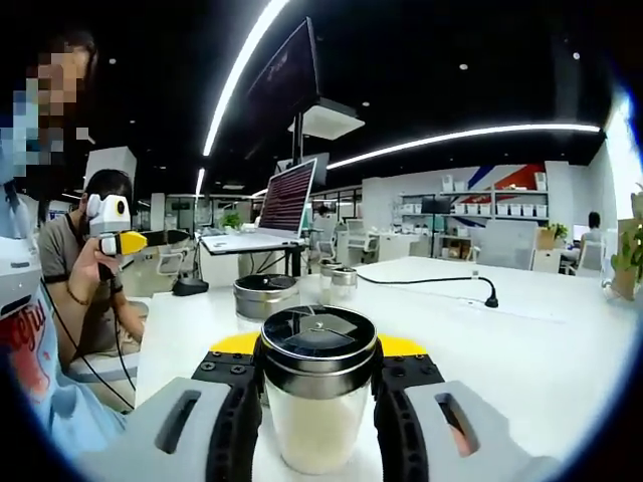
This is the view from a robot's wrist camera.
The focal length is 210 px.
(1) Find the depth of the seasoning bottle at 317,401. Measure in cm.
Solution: 7 cm.
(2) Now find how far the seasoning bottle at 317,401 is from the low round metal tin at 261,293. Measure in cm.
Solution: 9 cm.
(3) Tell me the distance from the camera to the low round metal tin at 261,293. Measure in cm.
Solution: 15 cm.
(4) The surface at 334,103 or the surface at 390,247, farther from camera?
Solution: The surface at 390,247.
